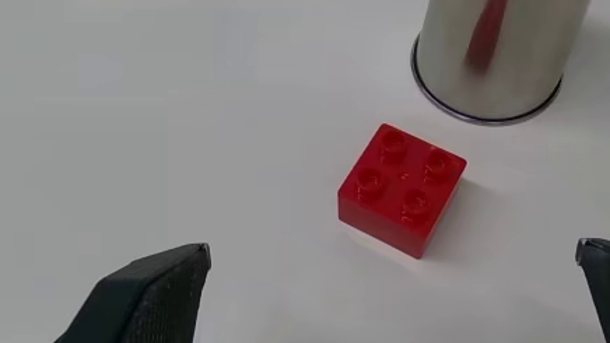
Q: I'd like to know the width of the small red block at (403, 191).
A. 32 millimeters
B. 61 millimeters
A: A
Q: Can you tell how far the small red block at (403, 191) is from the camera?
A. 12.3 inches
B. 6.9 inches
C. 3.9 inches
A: B
